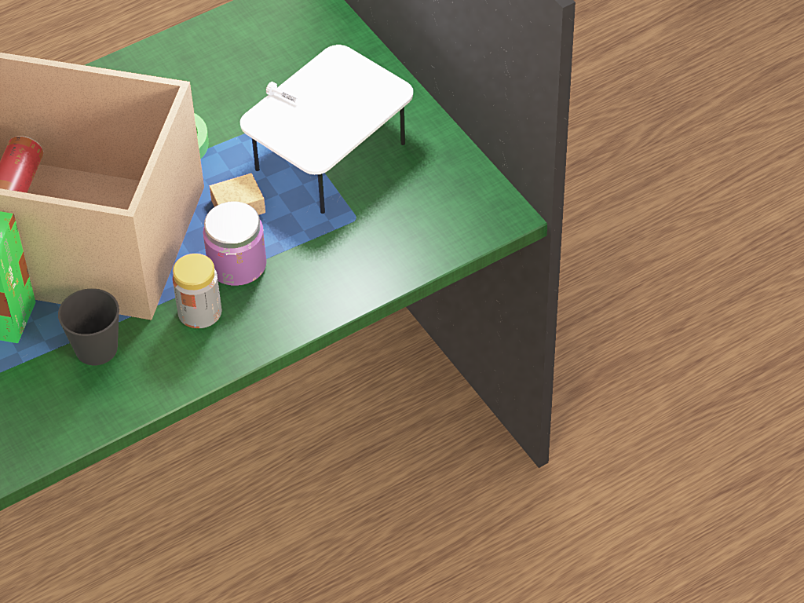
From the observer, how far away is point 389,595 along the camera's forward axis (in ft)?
11.15

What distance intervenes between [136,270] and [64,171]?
33.4cm

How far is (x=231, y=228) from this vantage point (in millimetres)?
2957

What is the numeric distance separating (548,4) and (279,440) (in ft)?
3.66

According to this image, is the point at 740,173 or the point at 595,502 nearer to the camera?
the point at 595,502

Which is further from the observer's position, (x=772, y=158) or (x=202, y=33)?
(x=772, y=158)

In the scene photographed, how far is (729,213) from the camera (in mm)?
3903

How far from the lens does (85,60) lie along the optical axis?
4.19 meters

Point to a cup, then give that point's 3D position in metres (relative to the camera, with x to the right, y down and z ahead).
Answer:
(91, 324), at (-0.435, 0.032, 2.951)

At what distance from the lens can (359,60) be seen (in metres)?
3.15

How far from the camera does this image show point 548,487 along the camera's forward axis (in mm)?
3526

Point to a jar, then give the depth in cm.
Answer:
[235, 243], 294.3 cm

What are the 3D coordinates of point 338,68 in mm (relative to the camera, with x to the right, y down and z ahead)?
(-95, -347, 3138)

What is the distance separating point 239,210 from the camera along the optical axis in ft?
9.77

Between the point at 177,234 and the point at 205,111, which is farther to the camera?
the point at 205,111

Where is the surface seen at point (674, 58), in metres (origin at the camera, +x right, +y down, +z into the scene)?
(0.538, -0.481, 4.165)

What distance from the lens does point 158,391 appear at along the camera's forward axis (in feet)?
9.51

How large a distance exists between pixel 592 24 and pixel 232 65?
1149mm

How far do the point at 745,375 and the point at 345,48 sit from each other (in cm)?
98.8
